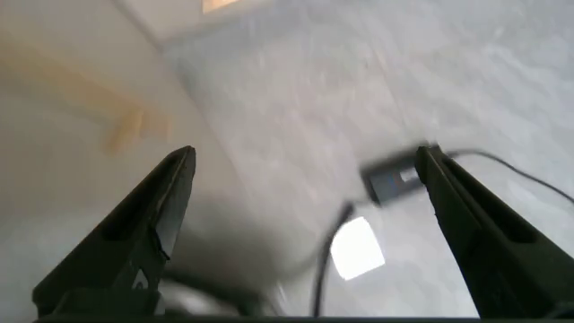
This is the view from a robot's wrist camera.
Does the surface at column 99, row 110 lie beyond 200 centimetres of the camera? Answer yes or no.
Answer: No
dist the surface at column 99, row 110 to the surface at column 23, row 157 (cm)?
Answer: 22.6 centimetres
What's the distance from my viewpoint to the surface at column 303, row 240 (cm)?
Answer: 78.0 centimetres
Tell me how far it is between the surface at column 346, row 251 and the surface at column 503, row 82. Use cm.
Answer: 64.6 centimetres
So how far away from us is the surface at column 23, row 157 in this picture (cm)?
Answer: 75.2 centimetres
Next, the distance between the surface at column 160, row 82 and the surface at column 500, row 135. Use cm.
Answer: 93.6 centimetres
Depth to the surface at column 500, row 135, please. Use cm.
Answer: 80.4 centimetres
